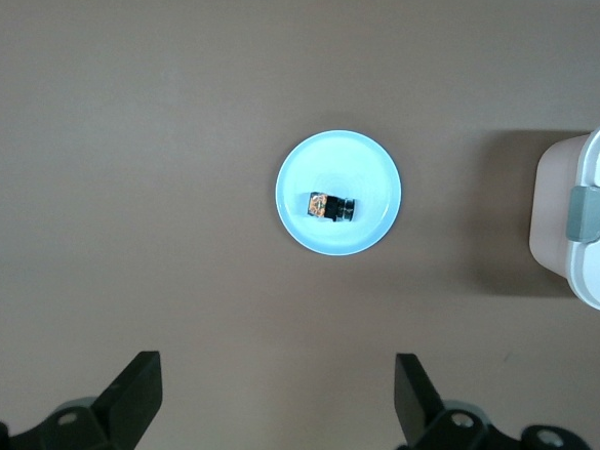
Operator: Camera distance of the blue plate in centimetres?
Robot: About 59.7 centimeters.
Operator: Compute the depth of point (595, 249) in camera coordinates. Report lengths in centimetres.
Robot: About 46.1 centimeters.
